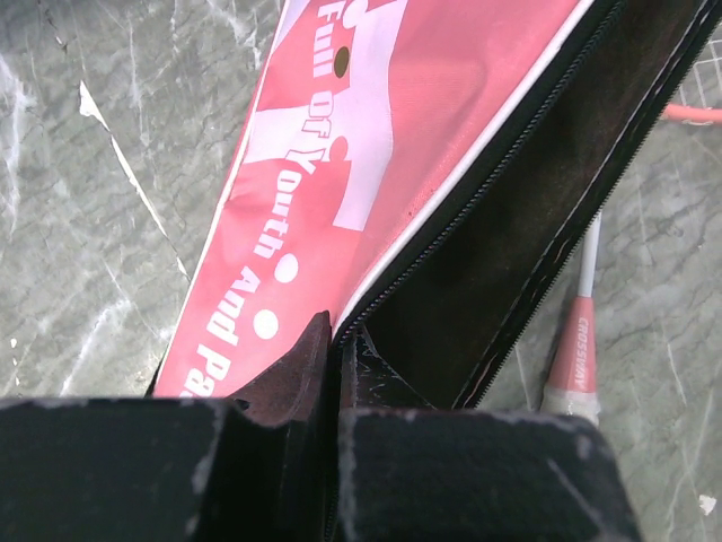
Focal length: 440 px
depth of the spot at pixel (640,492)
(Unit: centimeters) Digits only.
21.9
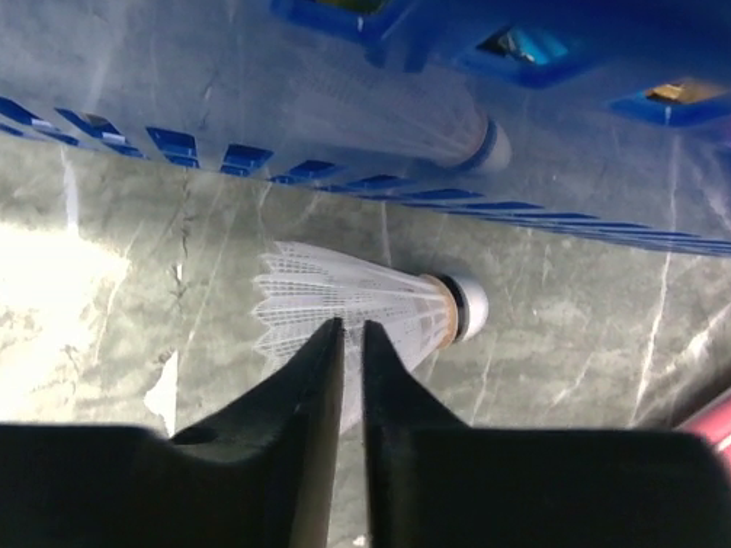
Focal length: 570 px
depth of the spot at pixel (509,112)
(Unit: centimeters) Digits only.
7.0
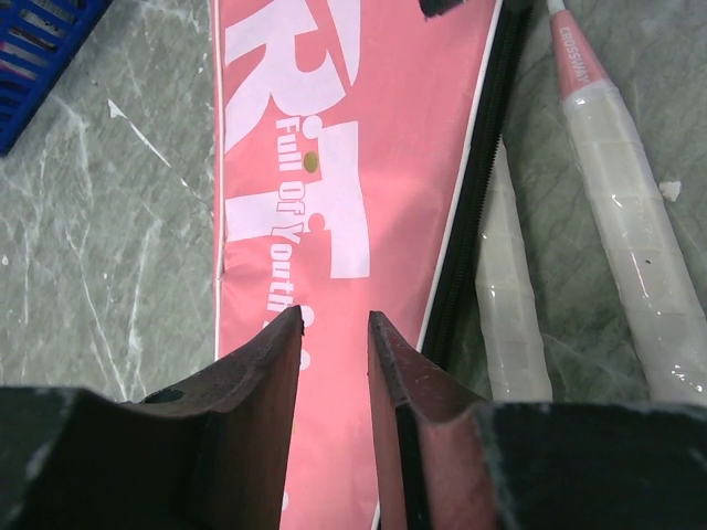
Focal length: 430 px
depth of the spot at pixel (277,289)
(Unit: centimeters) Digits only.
24.9
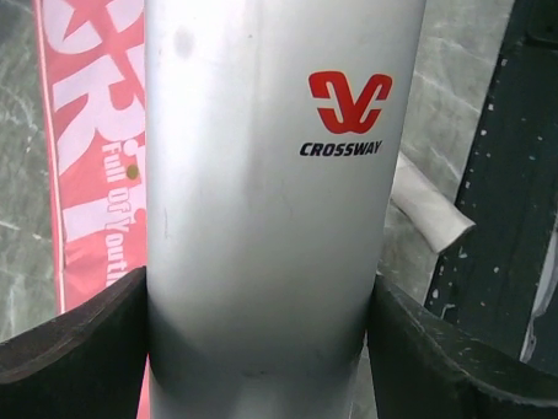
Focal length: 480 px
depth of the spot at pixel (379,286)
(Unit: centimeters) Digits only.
12.9
